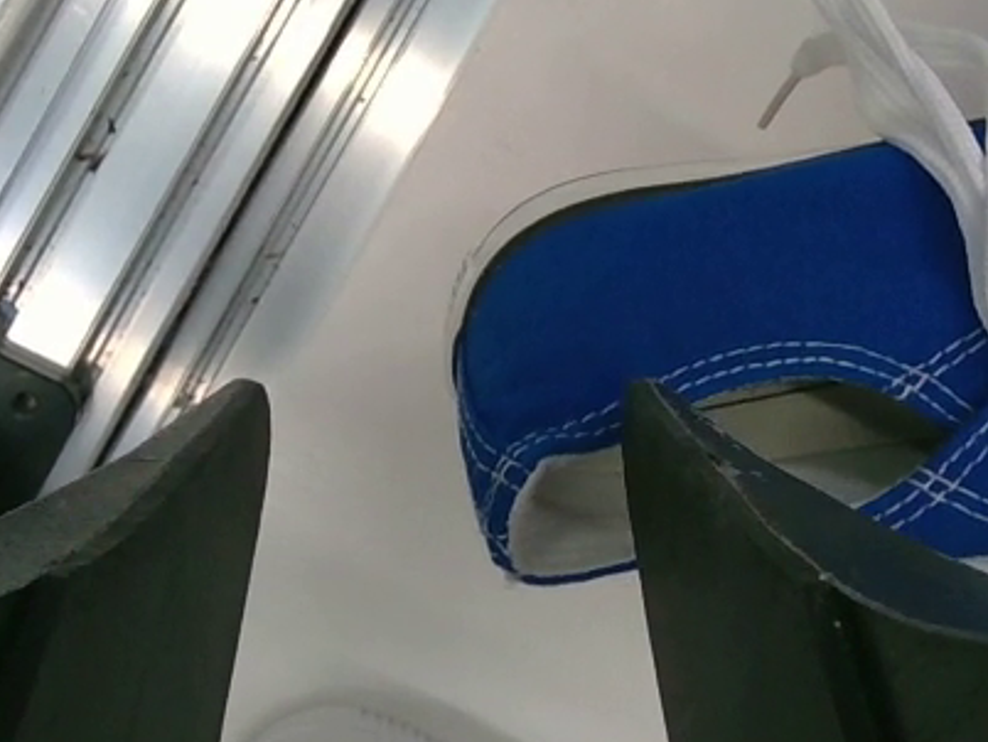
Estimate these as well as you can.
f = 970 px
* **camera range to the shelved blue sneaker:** 16.2 centimeters
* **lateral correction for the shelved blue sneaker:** right
